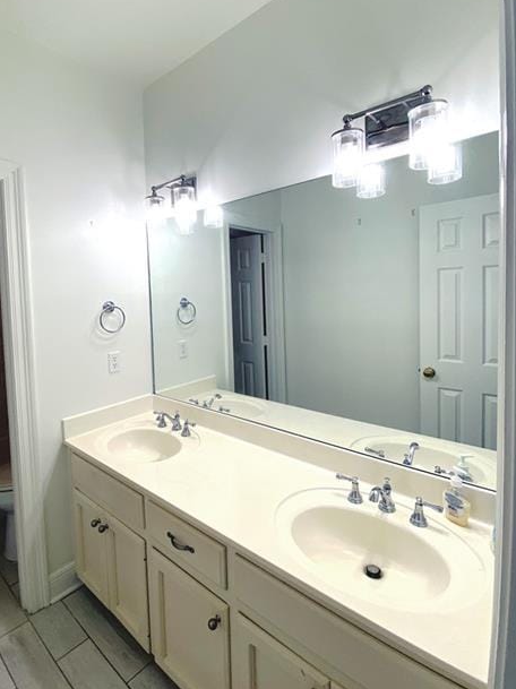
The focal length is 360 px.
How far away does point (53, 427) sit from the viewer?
174cm

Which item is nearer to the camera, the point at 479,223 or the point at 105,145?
the point at 479,223

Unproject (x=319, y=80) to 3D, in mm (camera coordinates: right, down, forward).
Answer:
(236, -1019, 1323)

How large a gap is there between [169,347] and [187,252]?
22.1 inches

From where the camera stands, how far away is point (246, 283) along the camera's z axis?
1721 millimetres

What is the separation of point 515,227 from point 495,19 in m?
1.10

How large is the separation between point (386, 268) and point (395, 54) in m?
0.71

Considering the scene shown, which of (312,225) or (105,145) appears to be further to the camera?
(105,145)

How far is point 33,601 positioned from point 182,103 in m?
2.55

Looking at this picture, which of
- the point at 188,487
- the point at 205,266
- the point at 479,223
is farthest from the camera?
the point at 205,266

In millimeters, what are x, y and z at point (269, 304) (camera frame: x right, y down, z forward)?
(50, -190, 1665)

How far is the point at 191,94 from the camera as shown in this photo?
1732 mm

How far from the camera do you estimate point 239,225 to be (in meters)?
1.70

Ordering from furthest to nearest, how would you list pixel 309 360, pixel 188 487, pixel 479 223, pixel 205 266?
pixel 205 266 > pixel 309 360 > pixel 188 487 > pixel 479 223

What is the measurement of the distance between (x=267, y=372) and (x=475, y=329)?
850mm

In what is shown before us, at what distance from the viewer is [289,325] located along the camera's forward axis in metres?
1.61

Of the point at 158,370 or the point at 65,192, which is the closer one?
the point at 65,192

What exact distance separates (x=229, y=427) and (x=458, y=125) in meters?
1.49

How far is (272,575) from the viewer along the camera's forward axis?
3.34ft

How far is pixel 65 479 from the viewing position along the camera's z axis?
1834 mm

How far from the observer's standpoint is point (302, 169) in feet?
4.72

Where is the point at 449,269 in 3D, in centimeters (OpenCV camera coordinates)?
(63, -25, 122)

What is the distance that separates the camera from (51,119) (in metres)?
1.59
